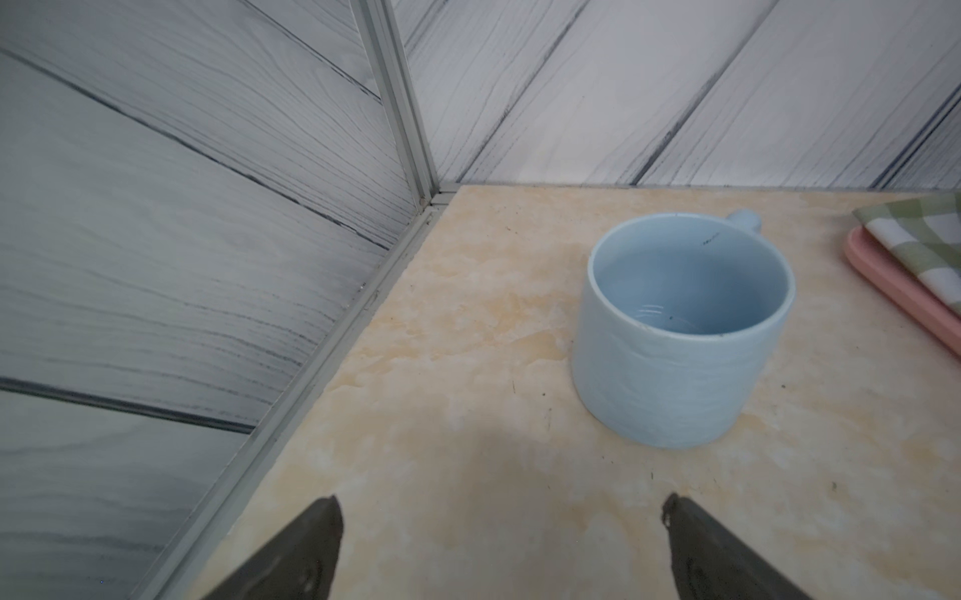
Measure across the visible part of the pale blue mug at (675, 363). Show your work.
Actual size ~ 12.2 cm
Edge pixels: (661, 447), (702, 214)
Size in the image = sqrt((702 - 661)**2 + (447 - 214)**2) = 237 px
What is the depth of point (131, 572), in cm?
21.5
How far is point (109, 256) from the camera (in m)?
0.21
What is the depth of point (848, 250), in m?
0.26
